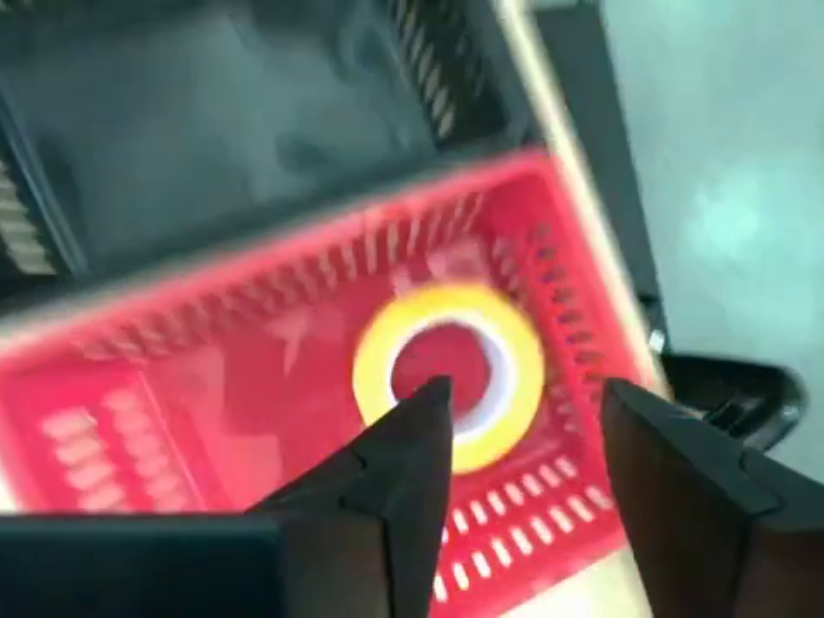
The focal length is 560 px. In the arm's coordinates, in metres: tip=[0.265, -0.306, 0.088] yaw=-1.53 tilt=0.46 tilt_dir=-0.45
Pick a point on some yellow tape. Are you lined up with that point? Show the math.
Yellow tape: at (466, 306)
Going straight down, the gripper lands at: (448, 370)
Error right in the image ≈ 0.002 m
Error up in the image ≈ 0.023 m
Image right, in the arm's axes = (cos(yaw), sin(yaw)) = (cos(-1.53), sin(-1.53)) = (0.041, -0.999)
Image up, in the arm's axes = (-sin(yaw), cos(yaw)) = (0.999, 0.041)
Move = error right × image right + error up × image up = 0.002 × (0.041, -0.999) + 0.023 × (0.999, 0.041) = (0.023, -0.001) m
New position = tip + move = (0.265, -0.306) + (0.023, -0.001) = (0.288, -0.307) m
Length of the move = √(0.023² + (-0.001)²) = 0.023 m
Lined up (within 0.02 m)? 0.023 ≥ 0.02, so no
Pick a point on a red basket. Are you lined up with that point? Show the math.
Red basket: at (170, 405)
Going straight down, the gripper lands at: (448, 370)
Error right in the image ≈ -0.093 m
Error up in the image ≈ -0.009 m
Image right, in the arm's axes = (cos(yaw), sin(yaw)) = (cos(-1.53), sin(-1.53)) = (0.041, -0.999)
Image up, in the arm's axes = (-sin(yaw), cos(yaw)) = (0.999, 0.041)
Move = error right × image right + error up × image up = -0.093 × (0.041, -0.999) + (-0.009) × (0.999, 0.041) = (-0.013, 0.093) m
New position = tip + move = (0.265, -0.306) + (-0.013, 0.093) = (0.252, -0.213) m
Length of the move = √((-0.013)² + 0.093²) = 0.094 m
Lined up (within 0.02 m)? 0.094 ≥ 0.02, so no
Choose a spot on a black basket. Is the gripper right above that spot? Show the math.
Black basket: at (136, 143)
Going straight down, the gripper lands at: (448, 370)
Error right in the image ≈ -0.105 m
Error up in the image ≈ 0.076 m
Image right, in the arm's axes = (cos(yaw), sin(yaw)) = (cos(-1.53), sin(-1.53)) = (0.041, -0.999)
Image up, in the arm's axes = (-sin(yaw), cos(yaw)) = (0.999, 0.041)
Move = error right × image right + error up × image up = -0.105 × (0.041, -0.999) + 0.076 × (0.999, 0.041) = (0.072, 0.108) m
New position = tip + move = (0.265, -0.306) + (0.072, 0.108) = (0.337, -0.198) m
Length of the move = √(0.072² + 0.108²) = 0.130 m
Lined up (within 0.02 m)? 0.130 ≥ 0.02, so no
